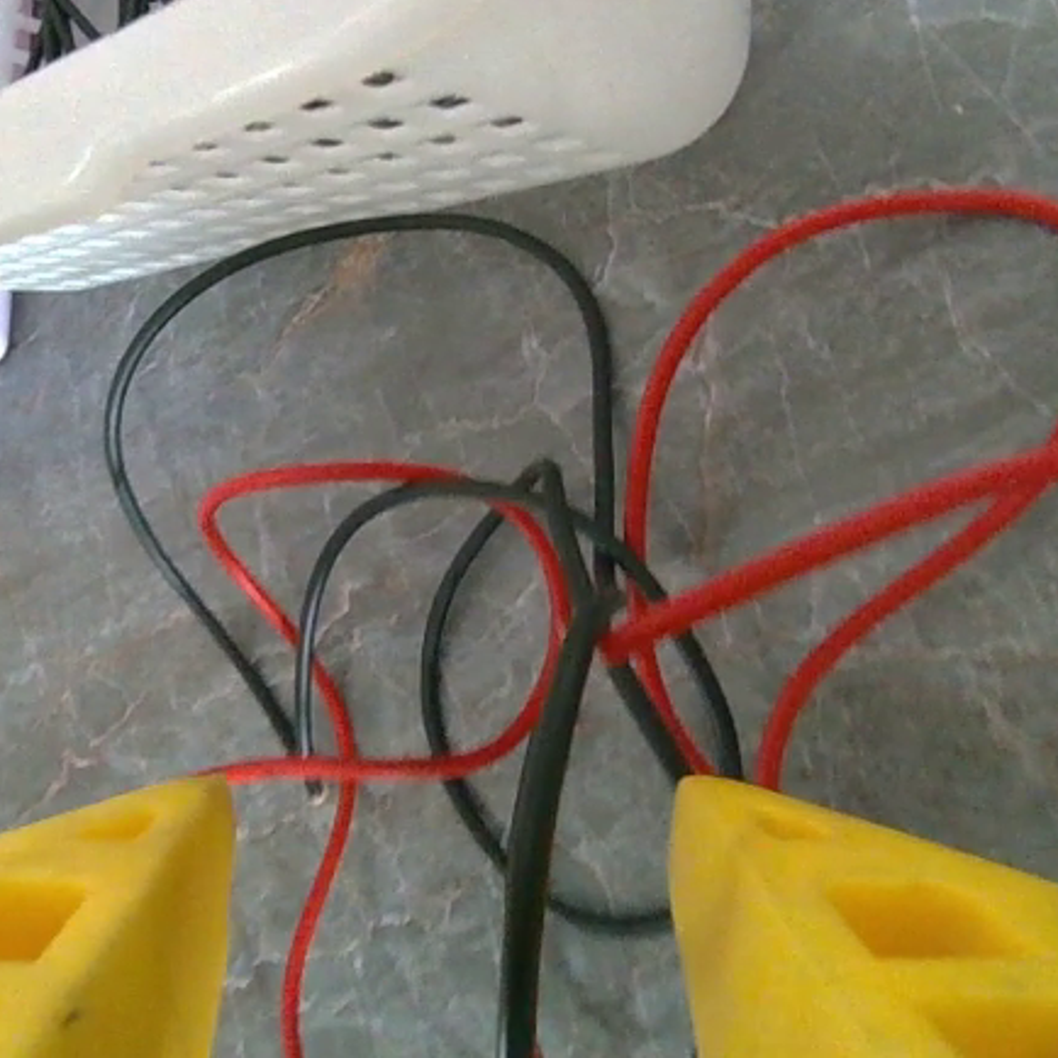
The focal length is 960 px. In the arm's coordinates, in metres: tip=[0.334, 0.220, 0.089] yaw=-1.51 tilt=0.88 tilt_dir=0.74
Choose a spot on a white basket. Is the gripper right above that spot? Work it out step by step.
White basket: at (542, 71)
Spot straight below the gripper: (727, 756)
Gap right in the picture ≈ 0.005 m (measured parallel to the ground, though from here the point appears left of the landing spot)
Gap up in the picture ≈ 0.085 m
Picture right, in the arm's axes = (cos(yaw), sin(yaw)) = (cos(-1.51), sin(-1.51)) = (0.061, -0.998)
Picture up, in the arm's axes = (-sin(yaw), cos(yaw)) = (0.998, 0.061)
Move = gap right * picture right + gap up * picture up = 0.005 * (0.061, -0.998) + 0.085 * (0.998, 0.061) = (0.085, 0.000) m
New position = tip + move = (0.334, 0.220) + (0.085, 0.000) = (0.419, 0.220) m
Length of the move = sqrt(0.085^2 + 0.000^2) = 0.085 m
Lined up (within 0.02 m)? 0.085 >= 0.02, so no
